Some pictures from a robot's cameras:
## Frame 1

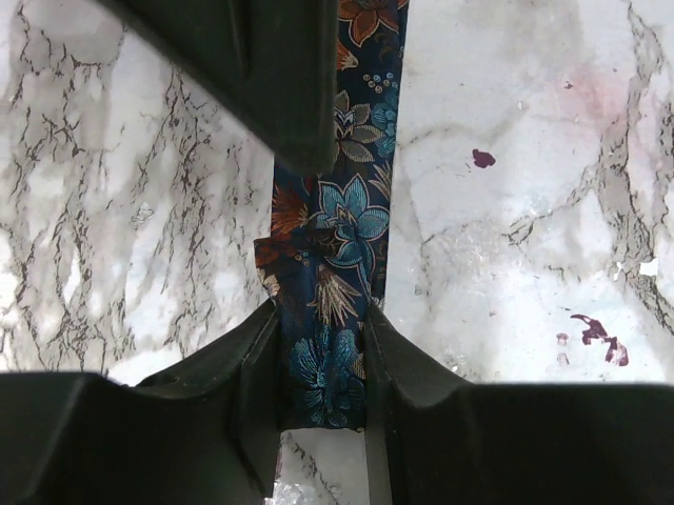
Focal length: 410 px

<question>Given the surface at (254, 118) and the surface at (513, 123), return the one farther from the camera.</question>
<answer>The surface at (513, 123).</answer>
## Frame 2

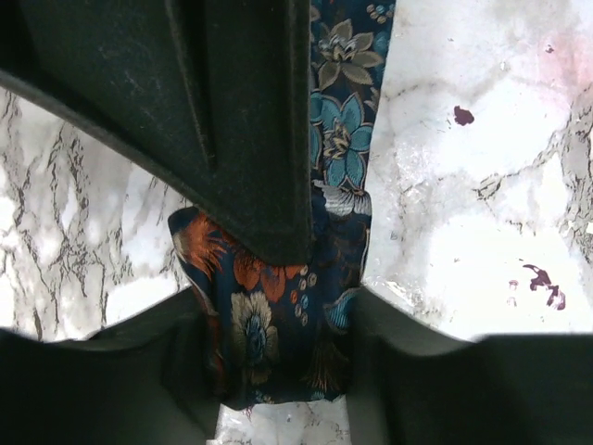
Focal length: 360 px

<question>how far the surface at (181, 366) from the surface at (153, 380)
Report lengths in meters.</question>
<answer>0.015 m.</answer>
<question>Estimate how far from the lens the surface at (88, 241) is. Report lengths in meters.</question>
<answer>0.152 m.</answer>
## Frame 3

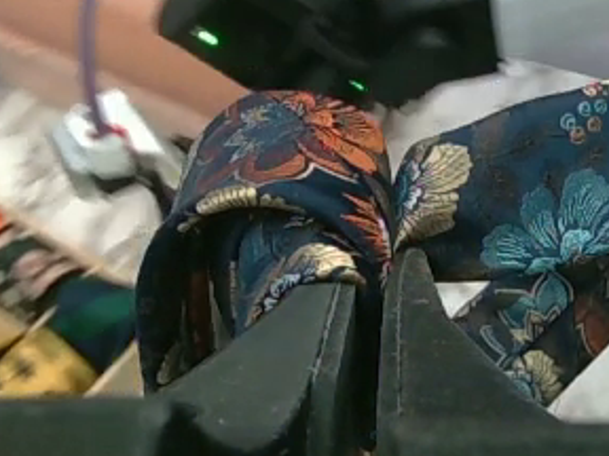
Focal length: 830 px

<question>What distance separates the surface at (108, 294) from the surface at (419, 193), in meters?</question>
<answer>0.565 m.</answer>
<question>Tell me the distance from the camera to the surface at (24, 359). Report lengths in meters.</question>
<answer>0.647 m.</answer>
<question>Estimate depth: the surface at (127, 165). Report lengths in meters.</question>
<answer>0.435 m.</answer>
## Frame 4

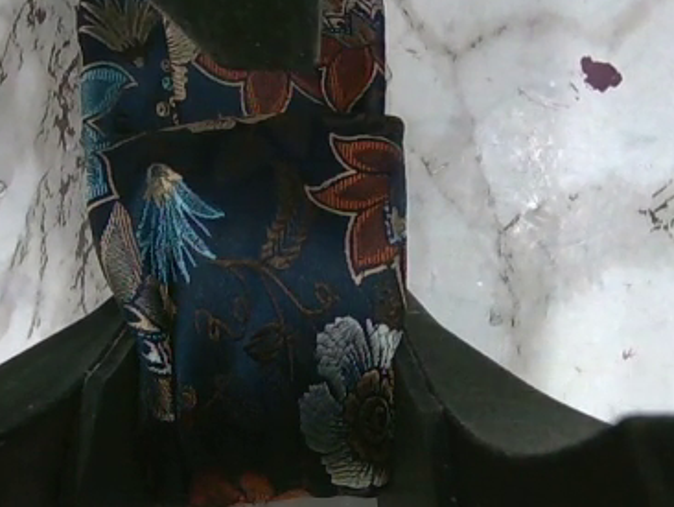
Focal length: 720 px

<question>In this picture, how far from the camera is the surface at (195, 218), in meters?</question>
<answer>0.105 m.</answer>
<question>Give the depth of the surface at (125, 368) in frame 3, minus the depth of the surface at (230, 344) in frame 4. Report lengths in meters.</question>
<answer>0.576 m.</answer>
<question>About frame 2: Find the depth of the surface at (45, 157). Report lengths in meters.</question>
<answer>0.152 m.</answer>
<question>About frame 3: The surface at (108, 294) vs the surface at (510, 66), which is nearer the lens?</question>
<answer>The surface at (108, 294).</answer>
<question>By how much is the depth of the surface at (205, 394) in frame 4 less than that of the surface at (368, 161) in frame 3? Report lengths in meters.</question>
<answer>0.071 m.</answer>
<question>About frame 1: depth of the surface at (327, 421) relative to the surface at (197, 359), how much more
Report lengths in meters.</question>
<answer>0.029 m.</answer>
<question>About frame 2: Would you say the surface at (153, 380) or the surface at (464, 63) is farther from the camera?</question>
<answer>The surface at (464, 63).</answer>
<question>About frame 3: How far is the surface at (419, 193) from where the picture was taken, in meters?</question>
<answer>0.148 m.</answer>
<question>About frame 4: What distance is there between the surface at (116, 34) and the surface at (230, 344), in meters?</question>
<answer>0.087 m.</answer>
